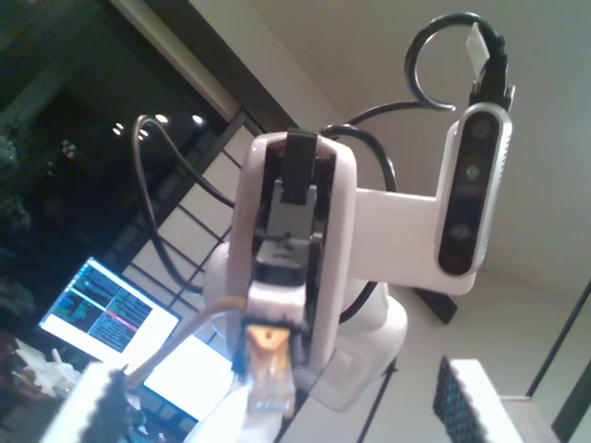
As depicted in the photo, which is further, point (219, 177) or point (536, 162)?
point (219, 177)

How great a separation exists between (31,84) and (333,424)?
97.02 inches

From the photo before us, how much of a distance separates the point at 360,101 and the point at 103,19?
4.854ft

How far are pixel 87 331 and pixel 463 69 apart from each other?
176.4 centimetres

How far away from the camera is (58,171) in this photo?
302.7 centimetres

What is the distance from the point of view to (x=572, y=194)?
2.498m

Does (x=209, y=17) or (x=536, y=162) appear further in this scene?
(x=209, y=17)

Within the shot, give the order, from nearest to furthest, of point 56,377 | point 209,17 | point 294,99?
point 56,377 < point 209,17 < point 294,99

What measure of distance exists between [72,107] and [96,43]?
37.7 cm

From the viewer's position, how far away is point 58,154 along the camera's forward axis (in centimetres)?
302.2

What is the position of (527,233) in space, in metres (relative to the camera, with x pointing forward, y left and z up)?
(2.956, -1.204, -0.043)

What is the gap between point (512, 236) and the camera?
10.055 ft

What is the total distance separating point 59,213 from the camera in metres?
3.010

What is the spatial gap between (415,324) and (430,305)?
159 millimetres

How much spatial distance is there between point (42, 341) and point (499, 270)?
8.473 feet

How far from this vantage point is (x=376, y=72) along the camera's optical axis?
270.5cm

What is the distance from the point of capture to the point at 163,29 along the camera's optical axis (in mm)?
3106

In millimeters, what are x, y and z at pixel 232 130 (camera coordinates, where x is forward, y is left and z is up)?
(3262, 373, 551)

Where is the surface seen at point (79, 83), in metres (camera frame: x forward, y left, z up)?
(3.071, 1.172, 0.769)

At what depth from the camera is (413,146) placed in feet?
9.872

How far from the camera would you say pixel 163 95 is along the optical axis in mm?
3279

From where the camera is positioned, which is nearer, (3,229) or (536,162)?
(536,162)

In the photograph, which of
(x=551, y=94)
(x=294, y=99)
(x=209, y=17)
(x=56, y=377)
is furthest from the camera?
(x=294, y=99)
